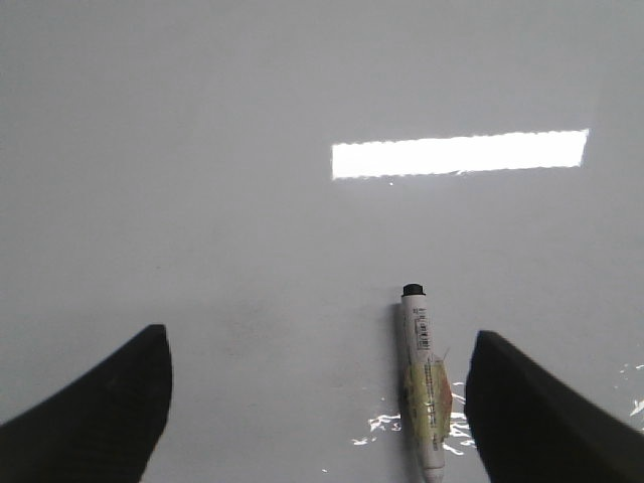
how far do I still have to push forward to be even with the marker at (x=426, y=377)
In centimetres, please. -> 15.3 cm
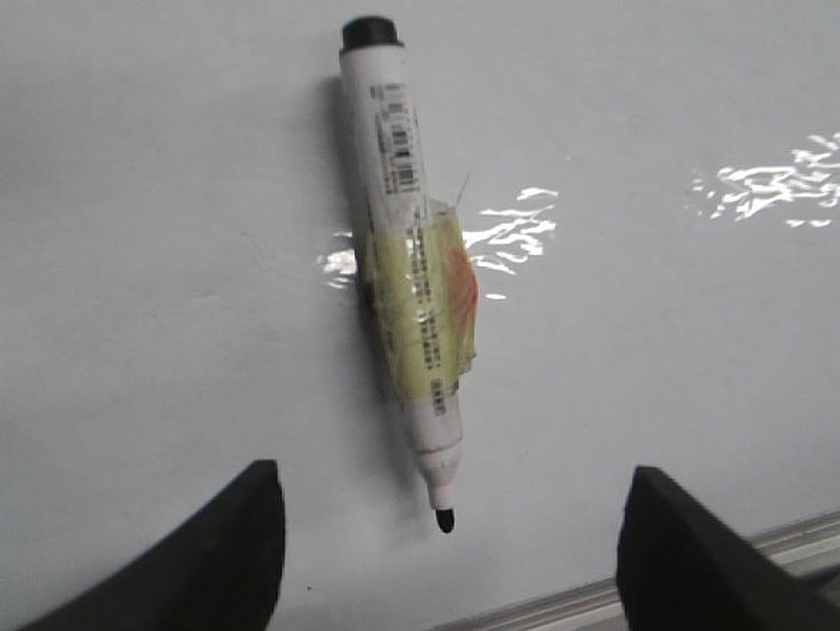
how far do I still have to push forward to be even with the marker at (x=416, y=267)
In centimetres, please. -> 6.8 cm
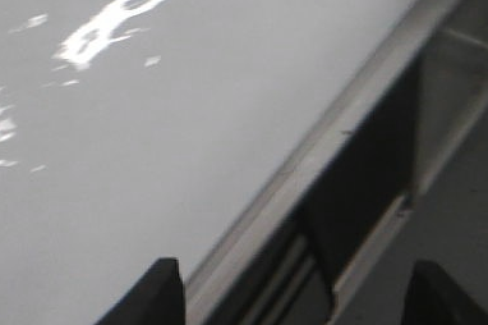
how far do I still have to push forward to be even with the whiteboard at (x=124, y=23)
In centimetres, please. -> 14.6 cm
